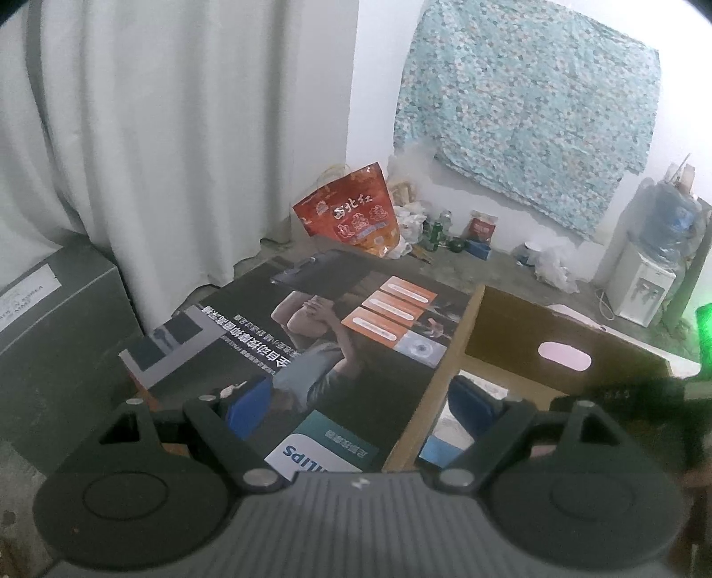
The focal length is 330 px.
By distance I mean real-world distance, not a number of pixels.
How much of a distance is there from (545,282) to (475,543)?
1.820 metres

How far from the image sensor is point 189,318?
21.40 inches

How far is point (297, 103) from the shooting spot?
120.5cm

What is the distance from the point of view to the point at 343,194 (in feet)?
4.450

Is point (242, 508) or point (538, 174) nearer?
point (242, 508)

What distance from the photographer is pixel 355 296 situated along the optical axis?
63.4 cm

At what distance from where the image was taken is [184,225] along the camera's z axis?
1049 mm

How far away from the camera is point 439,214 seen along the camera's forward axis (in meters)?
1.797

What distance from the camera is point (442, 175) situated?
5.564 feet

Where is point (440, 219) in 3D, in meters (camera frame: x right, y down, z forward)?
(0.455, -0.467, 1.774)

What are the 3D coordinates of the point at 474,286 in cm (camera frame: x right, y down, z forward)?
(53.7, -8.3, 149.2)

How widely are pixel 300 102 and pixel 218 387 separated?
1222 mm

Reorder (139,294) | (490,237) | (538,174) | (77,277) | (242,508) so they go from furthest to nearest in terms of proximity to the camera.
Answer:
1. (490,237)
2. (538,174)
3. (139,294)
4. (77,277)
5. (242,508)

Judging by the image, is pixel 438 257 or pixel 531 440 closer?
pixel 531 440

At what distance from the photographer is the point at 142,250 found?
79.4 centimetres

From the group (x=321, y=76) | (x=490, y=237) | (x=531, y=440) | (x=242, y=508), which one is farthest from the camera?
(x=490, y=237)

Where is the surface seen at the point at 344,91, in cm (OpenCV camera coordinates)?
(-5.4, -83.7, 112.8)

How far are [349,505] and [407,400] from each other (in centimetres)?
41.5

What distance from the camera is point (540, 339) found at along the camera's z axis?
0.383 m

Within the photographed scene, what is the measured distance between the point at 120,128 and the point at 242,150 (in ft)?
1.823

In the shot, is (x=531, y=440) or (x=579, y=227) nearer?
(x=531, y=440)

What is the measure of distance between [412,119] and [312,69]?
686 mm

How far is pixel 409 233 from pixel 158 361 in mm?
1423
